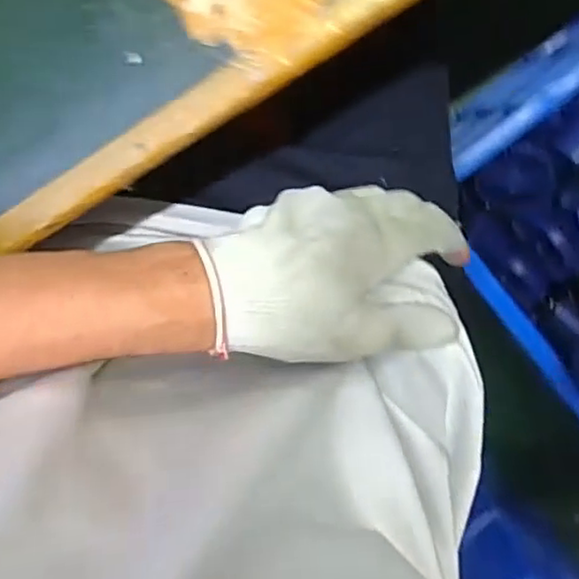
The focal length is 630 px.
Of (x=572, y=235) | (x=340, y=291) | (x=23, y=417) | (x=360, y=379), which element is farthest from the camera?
(x=572, y=235)

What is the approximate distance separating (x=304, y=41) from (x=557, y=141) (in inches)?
21.12

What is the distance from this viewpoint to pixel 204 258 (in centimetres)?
29.3

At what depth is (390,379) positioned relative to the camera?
424 millimetres

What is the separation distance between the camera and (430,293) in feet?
1.548

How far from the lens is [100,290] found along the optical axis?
276mm

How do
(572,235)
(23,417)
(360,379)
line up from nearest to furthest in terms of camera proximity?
(23,417) < (360,379) < (572,235)

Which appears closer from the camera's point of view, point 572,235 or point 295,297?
point 295,297

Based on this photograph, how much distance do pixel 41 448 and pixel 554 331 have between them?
2.091ft

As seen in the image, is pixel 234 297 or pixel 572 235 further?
pixel 572 235

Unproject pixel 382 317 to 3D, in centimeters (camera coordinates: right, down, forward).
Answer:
(4.5, 1.1, 31.1)

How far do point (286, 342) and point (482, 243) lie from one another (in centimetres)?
53.7

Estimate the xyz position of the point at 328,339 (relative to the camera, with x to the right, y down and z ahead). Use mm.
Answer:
(18, 21, 302)

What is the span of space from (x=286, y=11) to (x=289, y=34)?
11mm

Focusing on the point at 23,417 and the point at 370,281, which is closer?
the point at 23,417

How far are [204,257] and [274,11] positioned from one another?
0.124 m

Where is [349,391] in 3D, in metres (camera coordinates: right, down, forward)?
(0.034, 0.055, 0.377)

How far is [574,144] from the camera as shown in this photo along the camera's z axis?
0.720 m

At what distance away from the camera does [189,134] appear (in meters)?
0.311

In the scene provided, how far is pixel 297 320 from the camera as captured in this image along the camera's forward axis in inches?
11.62

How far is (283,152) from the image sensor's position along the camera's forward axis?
470 millimetres

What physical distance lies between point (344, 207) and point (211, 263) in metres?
0.071

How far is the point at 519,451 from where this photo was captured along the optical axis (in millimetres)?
999
